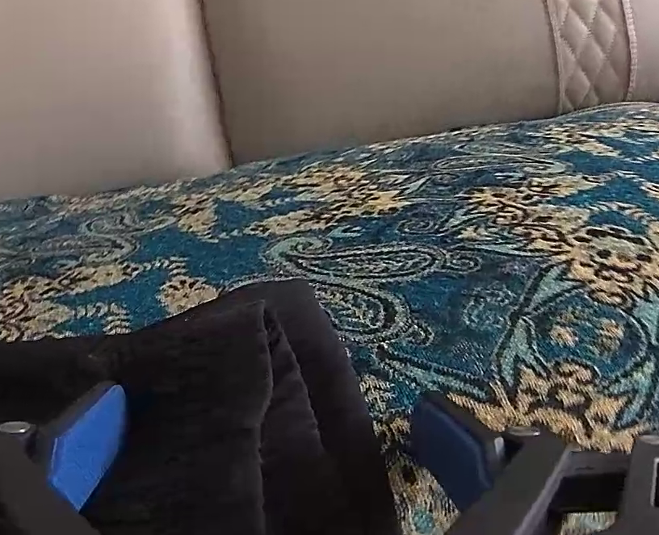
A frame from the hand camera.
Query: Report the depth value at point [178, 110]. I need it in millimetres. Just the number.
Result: 480
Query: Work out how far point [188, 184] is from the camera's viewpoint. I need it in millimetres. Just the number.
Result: 415
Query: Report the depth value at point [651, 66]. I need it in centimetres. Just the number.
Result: 49.0
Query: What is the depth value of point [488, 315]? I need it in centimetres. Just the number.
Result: 20.3
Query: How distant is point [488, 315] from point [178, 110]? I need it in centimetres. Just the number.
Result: 36.2
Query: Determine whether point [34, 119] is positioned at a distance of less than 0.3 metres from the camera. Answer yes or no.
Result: No
